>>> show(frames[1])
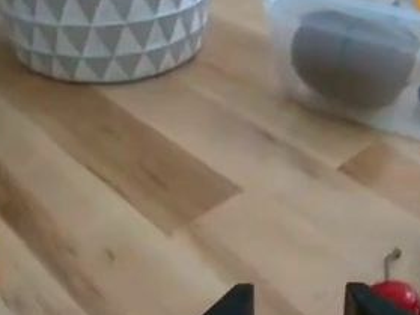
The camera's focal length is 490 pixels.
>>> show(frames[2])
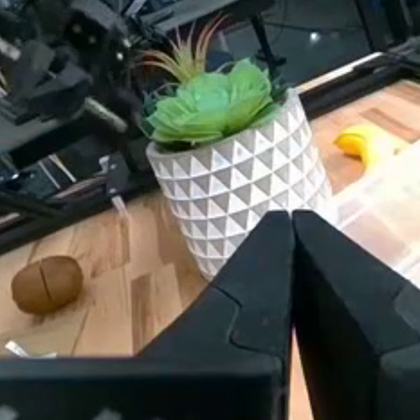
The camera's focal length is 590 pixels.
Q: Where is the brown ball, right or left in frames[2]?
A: left
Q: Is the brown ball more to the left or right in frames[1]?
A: right
